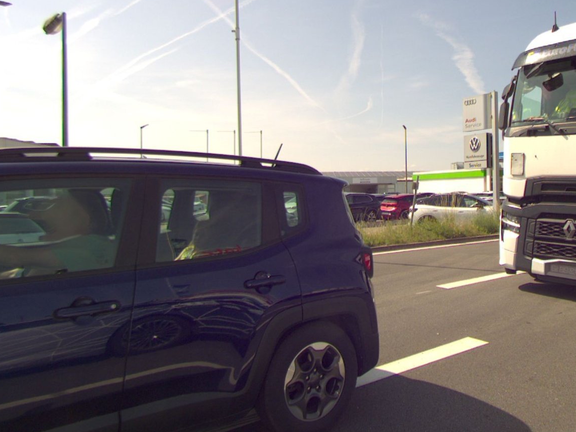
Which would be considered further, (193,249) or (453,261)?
(453,261)

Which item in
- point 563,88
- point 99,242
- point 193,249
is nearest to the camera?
point 99,242

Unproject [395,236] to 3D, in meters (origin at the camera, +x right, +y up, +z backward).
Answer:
(2.65, -0.49, -12.00)

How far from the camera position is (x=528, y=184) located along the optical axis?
21.7ft

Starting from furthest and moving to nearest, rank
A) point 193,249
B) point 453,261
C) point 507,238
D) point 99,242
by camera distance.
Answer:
1. point 453,261
2. point 507,238
3. point 193,249
4. point 99,242

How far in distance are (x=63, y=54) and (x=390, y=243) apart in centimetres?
752

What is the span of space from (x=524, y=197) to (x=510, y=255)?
32.6 inches

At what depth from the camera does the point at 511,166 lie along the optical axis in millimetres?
6788

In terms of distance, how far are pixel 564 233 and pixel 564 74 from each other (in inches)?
111

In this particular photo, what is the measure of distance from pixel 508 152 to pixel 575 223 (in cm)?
139

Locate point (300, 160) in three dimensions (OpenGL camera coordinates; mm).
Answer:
(93, 356, -3338)

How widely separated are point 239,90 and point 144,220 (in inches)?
359

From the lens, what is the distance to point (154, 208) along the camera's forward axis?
2.60 metres

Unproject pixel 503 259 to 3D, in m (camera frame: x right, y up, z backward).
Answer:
(3.17, -0.63, -7.01)

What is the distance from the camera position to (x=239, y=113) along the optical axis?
11185mm

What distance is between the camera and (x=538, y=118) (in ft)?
21.3

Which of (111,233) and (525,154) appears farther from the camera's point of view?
(525,154)

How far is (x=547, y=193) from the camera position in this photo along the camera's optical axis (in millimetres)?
6444

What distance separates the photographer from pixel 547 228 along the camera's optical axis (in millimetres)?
6492

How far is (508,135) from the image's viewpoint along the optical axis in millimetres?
6831

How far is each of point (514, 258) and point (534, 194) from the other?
941 mm

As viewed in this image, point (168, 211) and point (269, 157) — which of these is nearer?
point (168, 211)

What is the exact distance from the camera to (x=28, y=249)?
2561 millimetres
